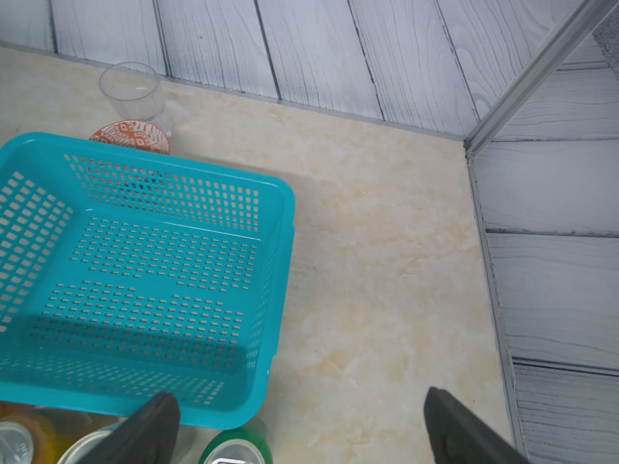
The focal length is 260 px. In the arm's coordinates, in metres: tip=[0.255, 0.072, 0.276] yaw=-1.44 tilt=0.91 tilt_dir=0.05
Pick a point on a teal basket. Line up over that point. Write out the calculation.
Teal basket: pixel (113, 256)
Going straight down, the gripper lands at: (281, 382)
Gap right in the picture ≈ -0.246 m
Gap up in the picture ≈ 0.147 m
Picture right, in the arm's axes = (cos(yaw), sin(yaw)) = (cos(-1.44), sin(-1.44)) = (0.130, -0.991)
Picture up, in the arm's axes = (-sin(yaw), cos(yaw)) = (0.991, 0.130)
Move = gap right * picture right + gap up * picture up = -0.246 * (0.130, -0.991) + 0.147 * (0.991, 0.130) = (0.114, 0.263) m
New position = tip + move = (0.255, 0.072) + (0.114, 0.263) = (0.369, 0.335) m
Length of the move = sqrt(0.114^2 + 0.263^2) = 0.287 m
Lined up to begin with (within 0.02 m)? 0.287 >= 0.02, so no
